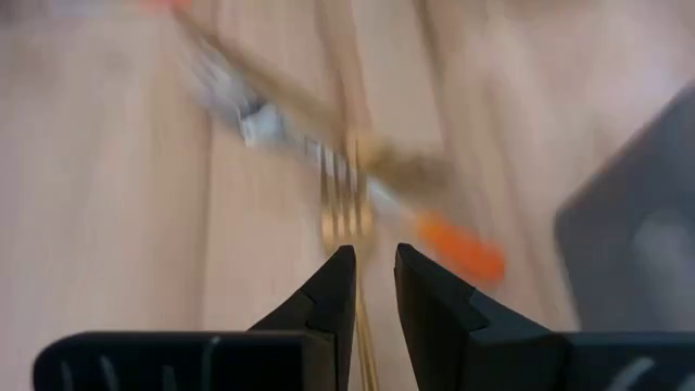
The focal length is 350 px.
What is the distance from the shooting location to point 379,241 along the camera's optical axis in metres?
0.174

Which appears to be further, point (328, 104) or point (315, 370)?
point (328, 104)

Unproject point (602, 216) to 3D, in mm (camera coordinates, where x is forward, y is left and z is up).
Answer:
(180, -132, -10)

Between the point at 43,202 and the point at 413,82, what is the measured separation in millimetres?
212

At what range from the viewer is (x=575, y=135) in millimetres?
201

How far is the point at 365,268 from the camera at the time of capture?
0.552 ft

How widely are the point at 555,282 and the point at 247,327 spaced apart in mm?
146

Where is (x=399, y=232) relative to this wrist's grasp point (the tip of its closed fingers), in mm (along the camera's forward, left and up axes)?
(67, -16, 1)

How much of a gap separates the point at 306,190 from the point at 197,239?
5.9cm

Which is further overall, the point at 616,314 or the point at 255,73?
the point at 255,73

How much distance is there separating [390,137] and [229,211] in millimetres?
95

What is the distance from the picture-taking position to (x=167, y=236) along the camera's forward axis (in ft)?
0.567

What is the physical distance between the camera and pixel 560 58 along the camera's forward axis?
0.224 m

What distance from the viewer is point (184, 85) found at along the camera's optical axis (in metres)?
0.210

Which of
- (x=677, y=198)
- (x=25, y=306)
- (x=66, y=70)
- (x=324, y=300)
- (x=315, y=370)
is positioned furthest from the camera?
(x=66, y=70)

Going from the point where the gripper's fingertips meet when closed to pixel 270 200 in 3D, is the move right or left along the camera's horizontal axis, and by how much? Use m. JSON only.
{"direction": "left", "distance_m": 0.049}

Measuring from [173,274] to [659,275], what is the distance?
23.3 centimetres

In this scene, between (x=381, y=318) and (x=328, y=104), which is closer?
(x=381, y=318)

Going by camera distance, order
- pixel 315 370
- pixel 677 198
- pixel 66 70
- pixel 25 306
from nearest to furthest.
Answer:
pixel 315 370 → pixel 25 306 → pixel 677 198 → pixel 66 70

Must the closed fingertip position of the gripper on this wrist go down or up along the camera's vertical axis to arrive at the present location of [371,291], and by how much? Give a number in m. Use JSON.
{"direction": "down", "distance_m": 0.025}

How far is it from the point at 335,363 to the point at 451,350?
2.4 cm

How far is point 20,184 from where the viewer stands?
183 mm

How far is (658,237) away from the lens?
0.176 metres

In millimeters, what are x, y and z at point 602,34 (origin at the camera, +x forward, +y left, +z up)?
(232, -171, 109)

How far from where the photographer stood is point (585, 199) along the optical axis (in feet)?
0.605

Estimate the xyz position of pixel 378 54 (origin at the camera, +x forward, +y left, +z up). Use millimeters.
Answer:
(222, -21, 90)

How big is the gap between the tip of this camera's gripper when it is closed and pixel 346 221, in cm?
7.0
